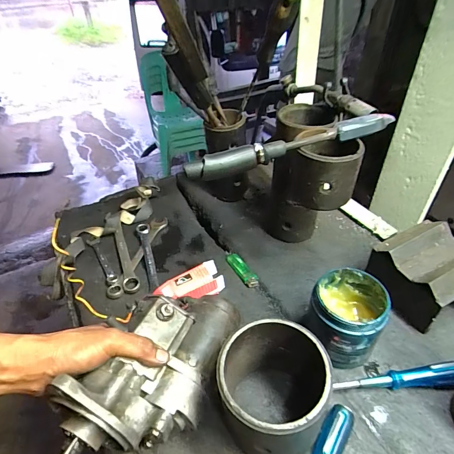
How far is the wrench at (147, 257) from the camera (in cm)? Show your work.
Edge pixels: (141, 223), (156, 288)
True size across the line of sight ≈ 12.0 cm
Size in the image = √((156 - 141)² + (288 - 223)²) = 67 px
Focal length ≈ 330 px
Distance = focal length · true size / size in the image = 330 · 12.0 / 67 = 59.1 cm
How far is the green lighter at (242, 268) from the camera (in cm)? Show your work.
Edge pixels: (227, 253), (256, 286)
True size across the line of sight ≈ 7.6 cm
Size in the image = √((256 - 227)² + (286 - 253)²) = 44 px
Distance = focal length · true size / size in the image = 330 · 7.6 / 44 = 57.0 cm
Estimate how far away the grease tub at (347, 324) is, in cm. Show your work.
Edge pixels: (345, 267), (345, 369)
True size across the line of sight ≈ 13.3 cm
Size in the image = 369 - 267 = 102 px
Distance = focal length · true size / size in the image = 330 · 13.3 / 102 = 43.0 cm
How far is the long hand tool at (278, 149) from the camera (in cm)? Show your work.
Edge pixels: (185, 174), (394, 121)
True size across the line of sight ≈ 26.7 cm
Size in the image = √((394 - 185)² + (174 - 121)²) = 216 px
Distance = focal length · true size / size in the image = 330 · 26.7 / 216 = 40.8 cm
